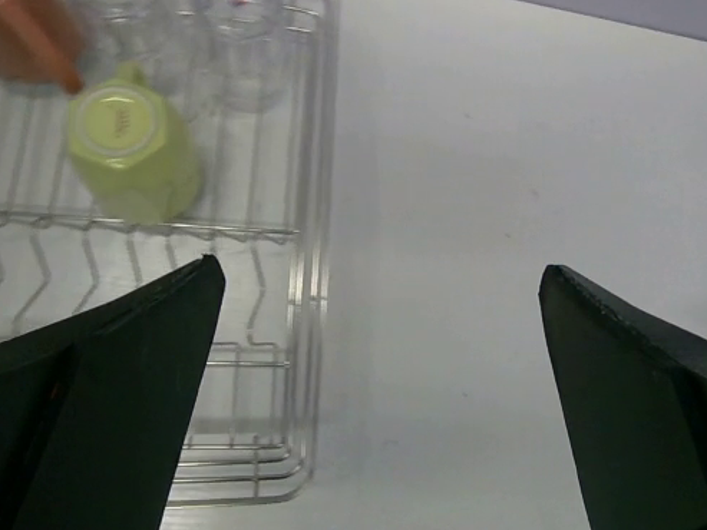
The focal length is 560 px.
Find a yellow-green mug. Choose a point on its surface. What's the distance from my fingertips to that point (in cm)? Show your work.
Where the fingertips would meet: at (380, 273), depth ≈ 14.9 cm
Yellow-green mug: at (135, 159), depth ≈ 35.0 cm
Forward = object depth − fingertip depth = 35.0 − 14.9 = 20.1 cm
Right of the fingertips ≈ -16.2 cm
Down from the fingertips ≈ -4.7 cm
Straight-line distance = √(forward² + right² + down²) = √(20.1² + (-16.2)² + (-4.7)²) = 26.2 cm
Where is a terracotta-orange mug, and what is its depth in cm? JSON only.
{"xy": [7, 17], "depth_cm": 36.8}
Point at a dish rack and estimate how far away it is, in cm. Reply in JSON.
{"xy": [36, 257], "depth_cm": 44.7}
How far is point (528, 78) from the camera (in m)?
0.601
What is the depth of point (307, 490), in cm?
46.0
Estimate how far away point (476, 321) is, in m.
0.527
